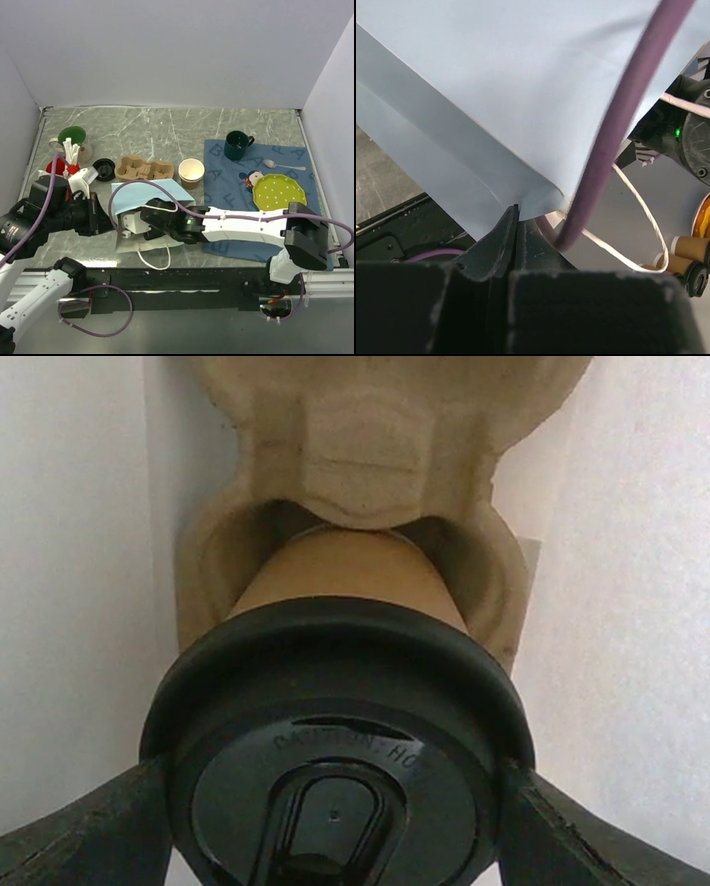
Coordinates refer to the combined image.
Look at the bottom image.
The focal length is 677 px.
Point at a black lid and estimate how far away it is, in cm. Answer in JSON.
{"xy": [309, 712], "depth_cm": 12.0}
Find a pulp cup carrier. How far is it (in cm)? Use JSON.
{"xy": [378, 387], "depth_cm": 15.5}
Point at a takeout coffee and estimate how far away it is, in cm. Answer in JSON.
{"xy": [343, 572], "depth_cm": 15.0}
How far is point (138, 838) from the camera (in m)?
0.12
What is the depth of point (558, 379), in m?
0.15
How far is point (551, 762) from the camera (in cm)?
19.0
